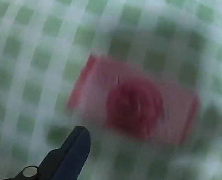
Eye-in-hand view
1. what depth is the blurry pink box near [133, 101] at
around 12.8cm
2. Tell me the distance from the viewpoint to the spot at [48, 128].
around 13.1cm
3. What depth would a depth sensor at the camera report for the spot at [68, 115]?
around 13.0cm
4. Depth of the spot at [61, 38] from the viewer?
around 12.8cm
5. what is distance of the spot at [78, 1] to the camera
around 12.6cm
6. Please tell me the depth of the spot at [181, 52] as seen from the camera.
around 12.6cm
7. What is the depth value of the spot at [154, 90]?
around 12.7cm
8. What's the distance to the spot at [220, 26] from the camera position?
around 12.4cm
